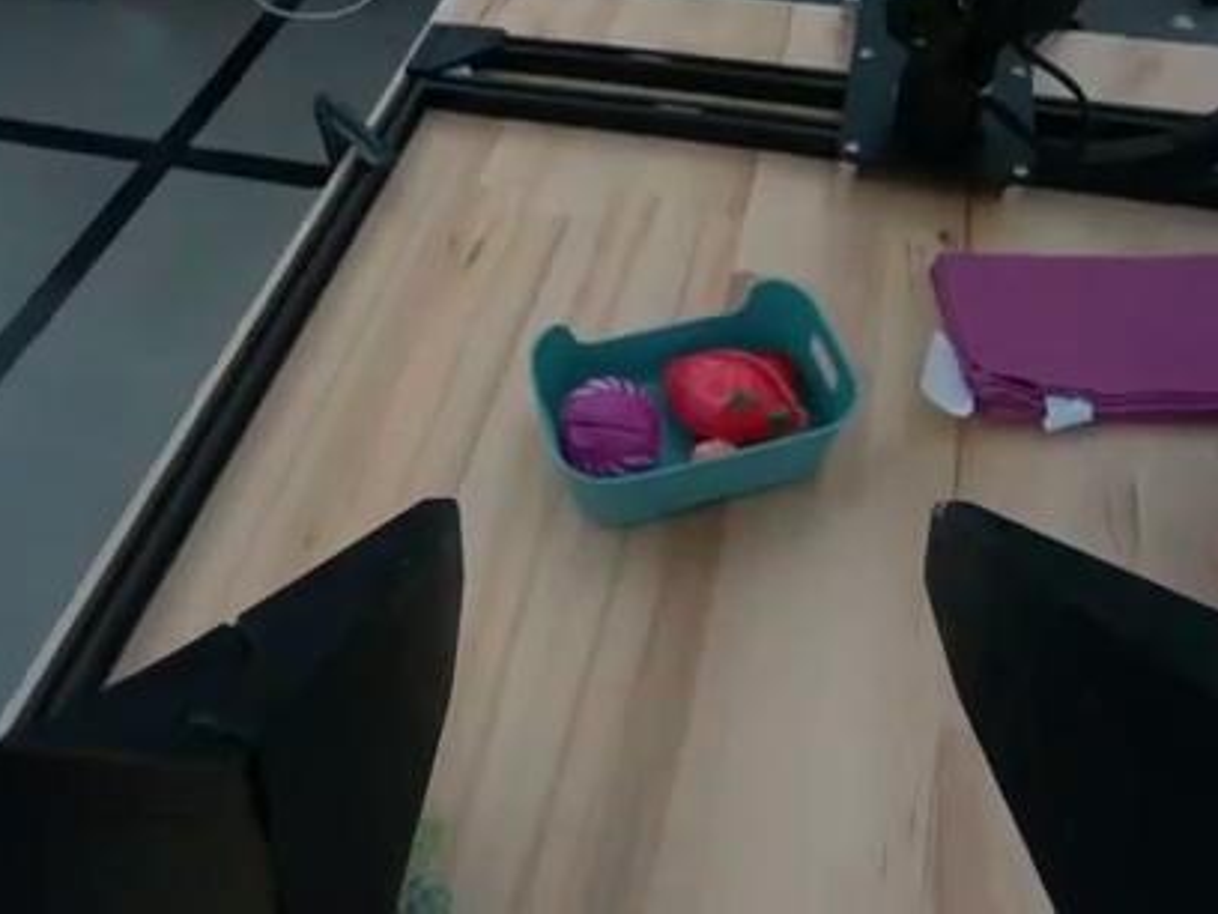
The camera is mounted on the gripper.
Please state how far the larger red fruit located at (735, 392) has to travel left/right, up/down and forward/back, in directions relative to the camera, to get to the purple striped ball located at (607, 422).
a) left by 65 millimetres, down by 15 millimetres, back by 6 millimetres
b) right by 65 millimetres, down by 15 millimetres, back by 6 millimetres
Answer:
a
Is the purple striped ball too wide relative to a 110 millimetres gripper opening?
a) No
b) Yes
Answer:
a
